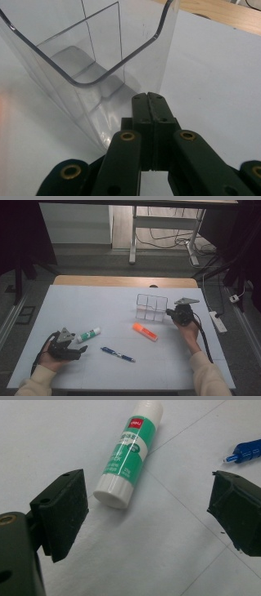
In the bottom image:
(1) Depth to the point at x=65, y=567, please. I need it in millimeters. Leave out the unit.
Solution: 118
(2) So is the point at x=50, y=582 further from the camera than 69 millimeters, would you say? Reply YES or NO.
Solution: YES.
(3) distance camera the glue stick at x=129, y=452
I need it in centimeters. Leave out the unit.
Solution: 12.6
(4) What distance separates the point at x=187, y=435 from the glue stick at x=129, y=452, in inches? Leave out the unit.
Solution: 2.7
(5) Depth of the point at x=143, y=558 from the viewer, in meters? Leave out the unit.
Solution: 0.117
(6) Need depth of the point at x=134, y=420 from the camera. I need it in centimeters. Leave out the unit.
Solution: 13.8
